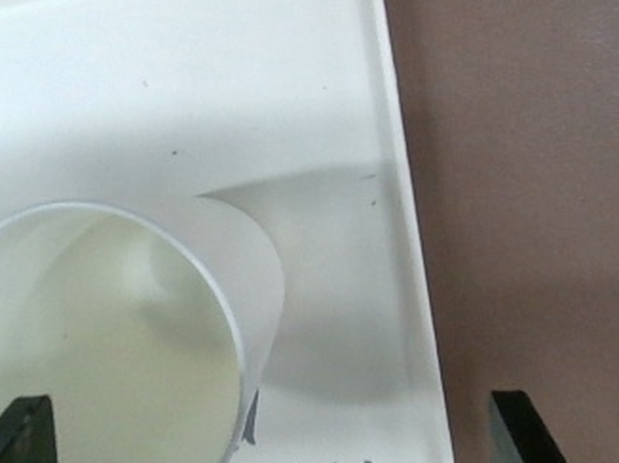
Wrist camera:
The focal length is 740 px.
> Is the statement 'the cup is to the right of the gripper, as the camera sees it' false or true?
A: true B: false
B
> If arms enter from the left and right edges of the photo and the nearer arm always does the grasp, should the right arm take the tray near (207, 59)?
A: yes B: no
B
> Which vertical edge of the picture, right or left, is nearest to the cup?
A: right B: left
B
